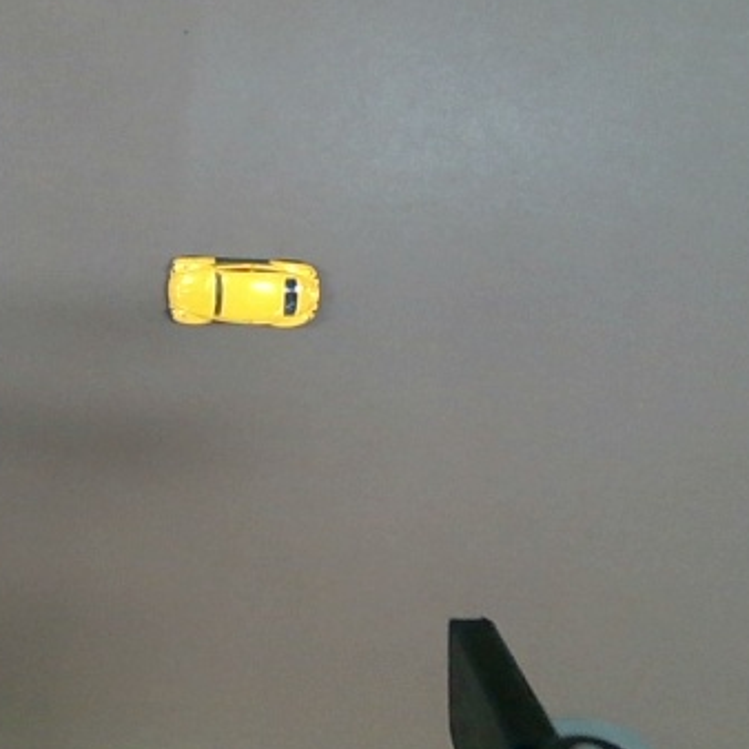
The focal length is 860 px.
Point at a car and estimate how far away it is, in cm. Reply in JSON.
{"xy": [244, 289], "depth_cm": 57.9}
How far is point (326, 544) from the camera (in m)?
0.641
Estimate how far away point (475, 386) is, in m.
0.621
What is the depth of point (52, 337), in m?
0.625
